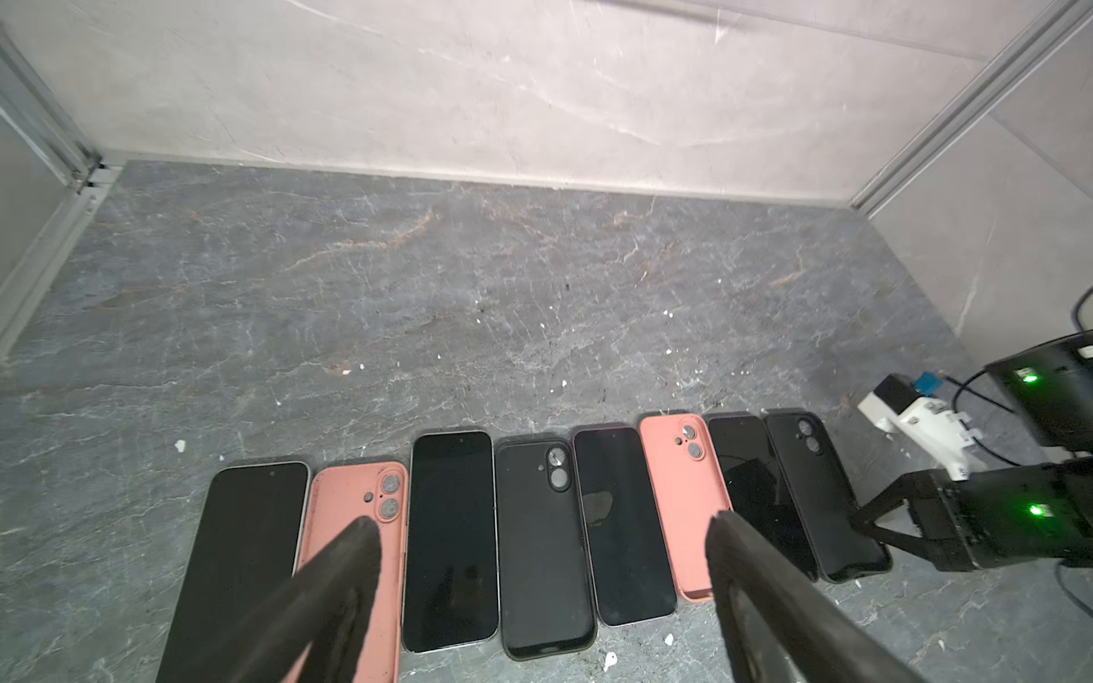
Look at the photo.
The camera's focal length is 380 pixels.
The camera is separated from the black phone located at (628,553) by 33.5 centimeters.
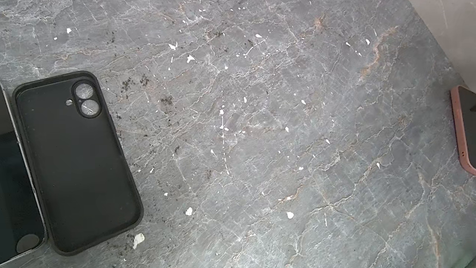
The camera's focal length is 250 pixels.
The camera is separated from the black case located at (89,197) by 22.1 centimeters.
